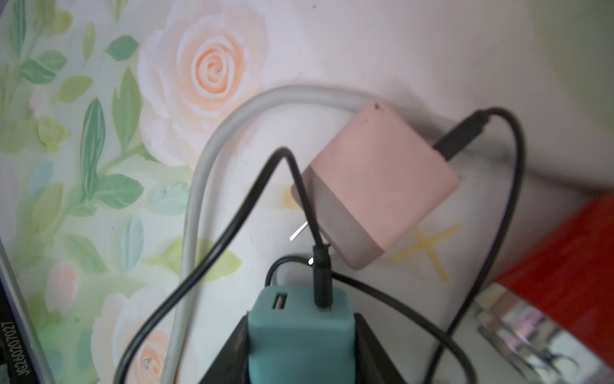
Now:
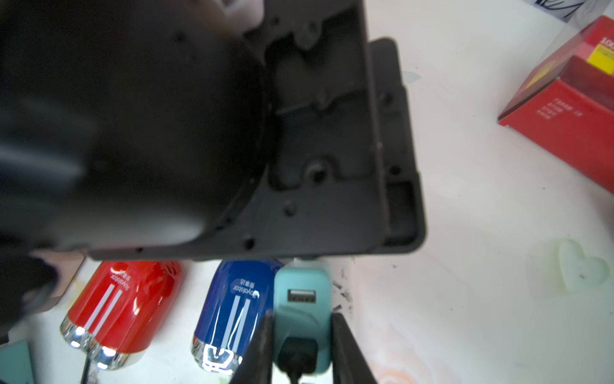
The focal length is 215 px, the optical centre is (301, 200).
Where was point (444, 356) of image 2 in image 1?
out of view
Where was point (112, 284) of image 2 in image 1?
out of view
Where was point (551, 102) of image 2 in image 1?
out of view
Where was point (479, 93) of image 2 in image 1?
out of view
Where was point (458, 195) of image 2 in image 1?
out of view
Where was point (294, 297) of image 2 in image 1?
moved
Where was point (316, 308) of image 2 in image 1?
moved
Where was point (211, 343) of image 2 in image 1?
out of view
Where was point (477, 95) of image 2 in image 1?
out of view
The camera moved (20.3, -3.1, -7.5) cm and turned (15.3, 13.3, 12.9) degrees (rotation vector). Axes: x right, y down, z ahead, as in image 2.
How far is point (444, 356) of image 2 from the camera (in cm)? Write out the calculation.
Same point in image 1: out of view, so can't triangulate
Estimated depth ~ 14.8 cm
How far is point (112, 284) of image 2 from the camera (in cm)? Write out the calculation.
Same point in image 1: out of view, so can't triangulate
Estimated depth ~ 13.8 cm
